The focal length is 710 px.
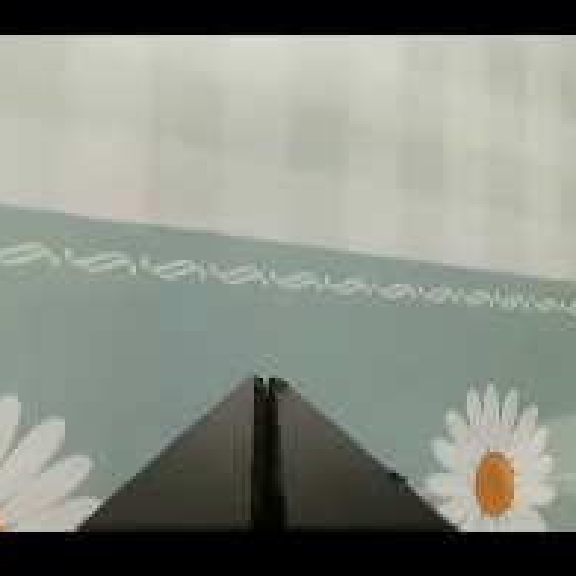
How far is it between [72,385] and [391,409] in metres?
0.180

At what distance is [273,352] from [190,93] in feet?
0.434

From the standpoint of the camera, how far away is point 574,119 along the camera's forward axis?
0.517 metres

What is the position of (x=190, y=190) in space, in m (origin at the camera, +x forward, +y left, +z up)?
(0.335, 0.046, 0.046)

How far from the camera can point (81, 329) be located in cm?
29.9

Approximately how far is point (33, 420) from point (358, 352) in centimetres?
17.5

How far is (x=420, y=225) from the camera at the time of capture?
421 millimetres

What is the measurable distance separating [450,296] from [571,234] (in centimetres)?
13.4

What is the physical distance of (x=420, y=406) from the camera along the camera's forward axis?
40.8cm

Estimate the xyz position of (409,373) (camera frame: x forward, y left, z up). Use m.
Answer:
(0.405, -0.069, -0.049)

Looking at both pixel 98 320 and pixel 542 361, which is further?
pixel 542 361

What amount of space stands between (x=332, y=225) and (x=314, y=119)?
5.8 centimetres

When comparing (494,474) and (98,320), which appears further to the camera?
(494,474)

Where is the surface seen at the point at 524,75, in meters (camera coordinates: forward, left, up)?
(0.487, -0.161, 0.145)

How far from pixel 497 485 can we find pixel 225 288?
0.223 m

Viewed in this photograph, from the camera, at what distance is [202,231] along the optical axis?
33.7cm

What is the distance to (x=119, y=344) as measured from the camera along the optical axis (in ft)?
1.011

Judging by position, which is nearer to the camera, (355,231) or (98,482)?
(98,482)

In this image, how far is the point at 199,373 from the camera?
0.329 m

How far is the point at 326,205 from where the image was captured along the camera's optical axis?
38.1 centimetres

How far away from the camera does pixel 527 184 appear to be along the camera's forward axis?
481 millimetres
